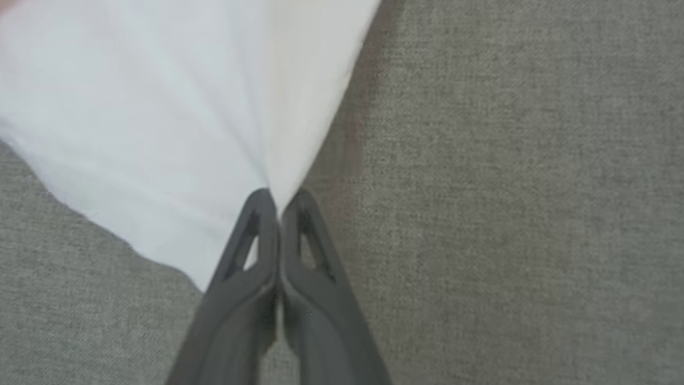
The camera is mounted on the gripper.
[request] Taking depth into account, what's the distance between the smooth white cloth sleeve @ (171, 69) and the surface at (301, 106)?
[reply] 4.1 cm
[request] Distance between the surface at (490, 235) and the surface at (498, 116) please
[reply] 2.9 cm
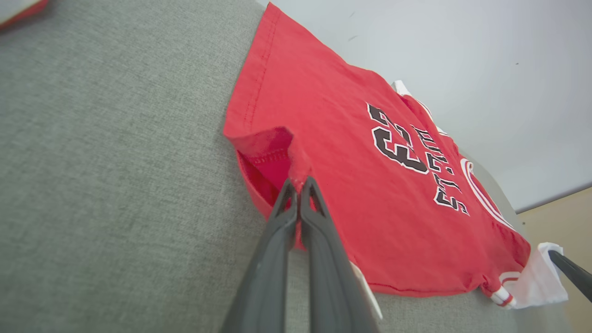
[request] Taking depth into account, what's the distance between the surface at (287, 74) and the surface at (442, 147)?
[reply] 27.5 cm
[request] Distance between the surface at (65, 141) and the red garment @ (323, 139) please
[reply] 14.8 cm
